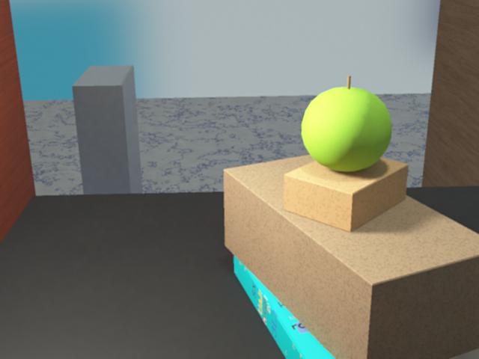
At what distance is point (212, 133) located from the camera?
3.741 metres

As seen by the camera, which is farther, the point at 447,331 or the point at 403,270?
the point at 447,331

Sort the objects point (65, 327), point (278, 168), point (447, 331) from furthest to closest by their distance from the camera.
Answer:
point (278, 168) > point (65, 327) > point (447, 331)

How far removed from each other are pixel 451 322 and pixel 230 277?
236 millimetres

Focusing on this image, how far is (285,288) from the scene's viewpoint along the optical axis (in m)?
0.525

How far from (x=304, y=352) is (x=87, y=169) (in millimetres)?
1290

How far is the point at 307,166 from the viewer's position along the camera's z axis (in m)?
0.520

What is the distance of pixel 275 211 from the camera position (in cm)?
51.8

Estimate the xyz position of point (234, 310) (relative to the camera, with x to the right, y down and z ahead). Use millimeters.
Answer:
(-4, 118, 575)

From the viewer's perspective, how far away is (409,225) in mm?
488

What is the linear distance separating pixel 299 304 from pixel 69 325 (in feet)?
0.666

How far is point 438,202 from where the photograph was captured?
796mm

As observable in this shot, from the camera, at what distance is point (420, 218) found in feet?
1.637

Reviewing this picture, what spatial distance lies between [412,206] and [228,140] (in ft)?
10.218

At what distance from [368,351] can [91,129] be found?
1.318 m

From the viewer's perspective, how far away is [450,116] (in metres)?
2.423

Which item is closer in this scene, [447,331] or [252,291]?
[447,331]

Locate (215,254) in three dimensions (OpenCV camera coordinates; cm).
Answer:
(-2.6, 7.9, 67.4)

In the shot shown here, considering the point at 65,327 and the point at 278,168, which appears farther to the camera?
the point at 278,168

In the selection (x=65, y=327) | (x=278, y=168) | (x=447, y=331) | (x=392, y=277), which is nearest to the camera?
(x=392, y=277)

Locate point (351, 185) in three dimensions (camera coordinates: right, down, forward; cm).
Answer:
(8.4, 0.5, 48.0)

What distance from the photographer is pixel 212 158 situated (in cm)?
333.9

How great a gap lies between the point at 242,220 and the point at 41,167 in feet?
9.278
